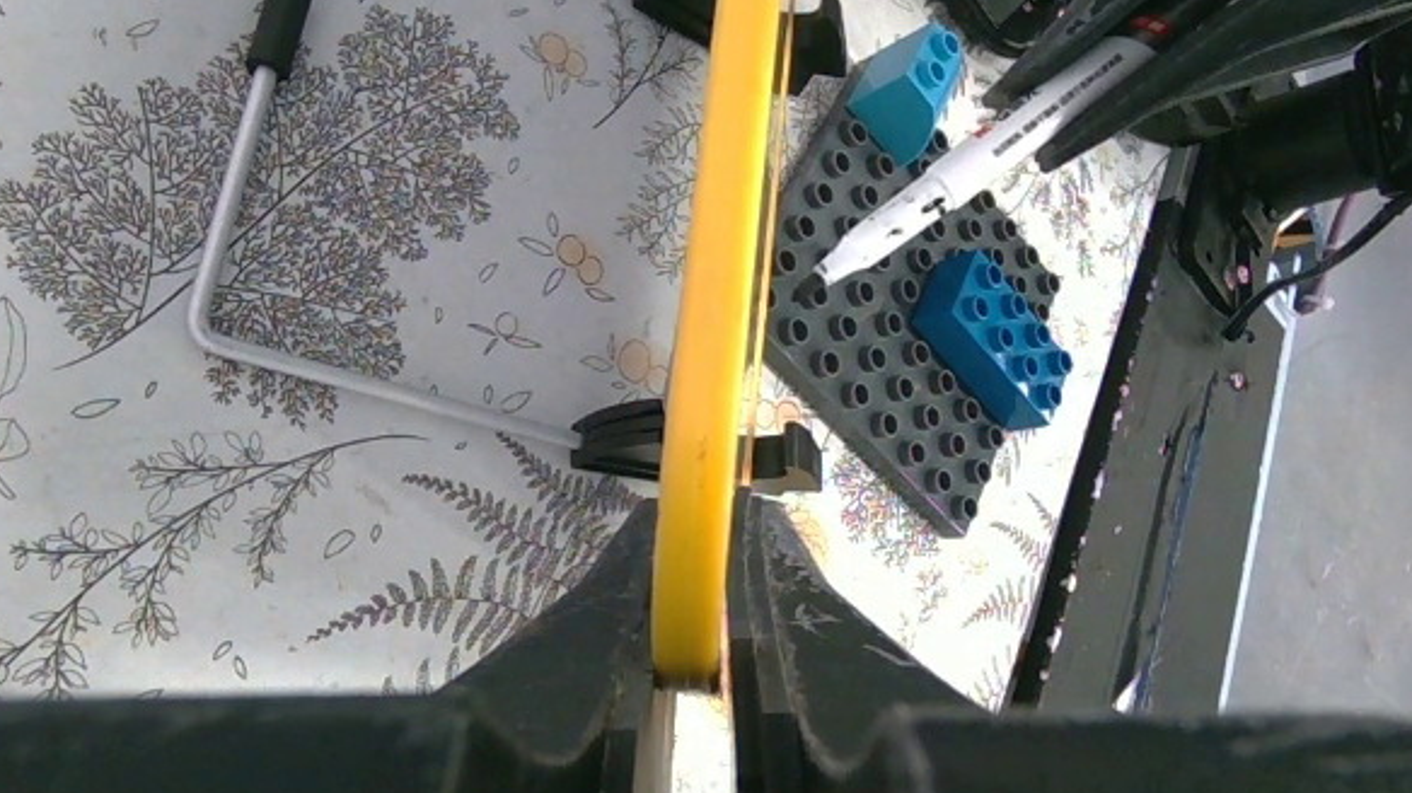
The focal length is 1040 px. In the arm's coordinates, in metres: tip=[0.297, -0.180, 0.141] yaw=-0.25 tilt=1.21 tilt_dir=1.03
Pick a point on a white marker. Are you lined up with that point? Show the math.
White marker: at (997, 146)
Where the gripper would land if lowered vertically: (392, 572)
Gap right in the image: about 0.061 m
Gap up in the image: about 0.075 m
Image right, in the arm's axes = (cos(yaw), sin(yaw)) = (cos(-0.25), sin(-0.25)) = (0.969, -0.247)
Image up, in the arm's axes = (-sin(yaw), cos(yaw)) = (0.247, 0.969)
Move = gap right * image right + gap up * image up = 0.061 * (0.969, -0.247) + 0.075 * (0.247, 0.969) = (0.078, 0.058) m
New position = tip + move = (0.297, -0.180) + (0.078, 0.058) = (0.375, -0.122) m
Length of the move = sqrt(0.078^2 + 0.058^2) = 0.097 m
Lined up (within 0.02 m)? 0.097 >= 0.02, so no
